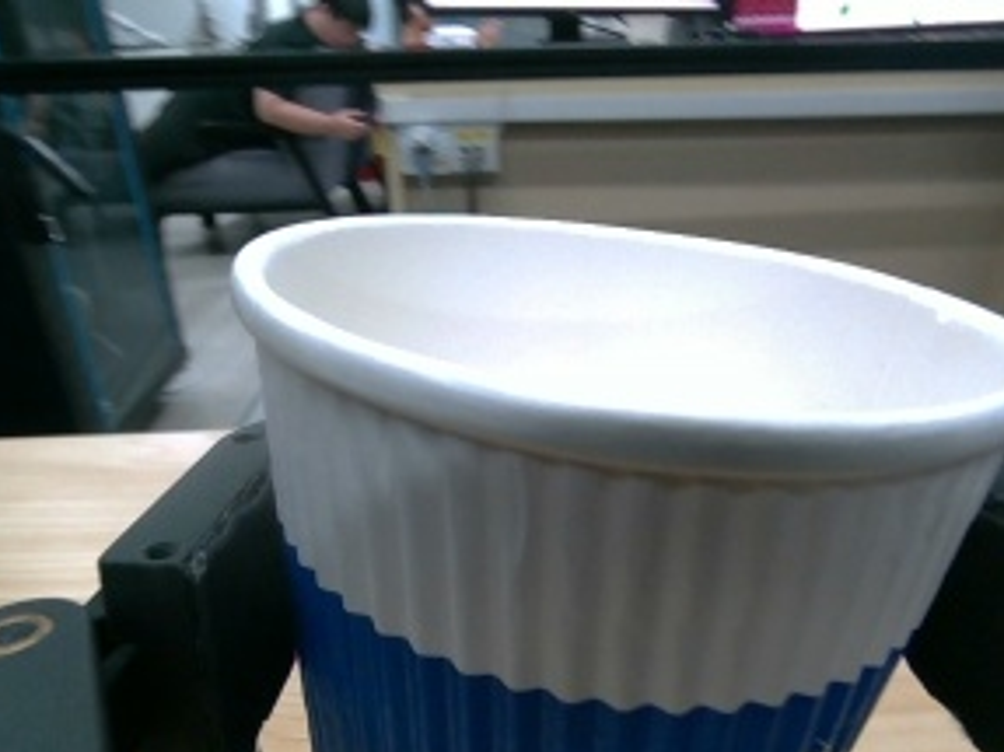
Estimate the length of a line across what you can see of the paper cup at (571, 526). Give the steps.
Actual size ≈ 5.6 cm
Edges: (285, 526), (967, 526)
Size in pixels = 967 - 285 = 682 px
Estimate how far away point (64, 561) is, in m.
0.28
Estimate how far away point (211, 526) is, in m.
0.07
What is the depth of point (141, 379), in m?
1.72
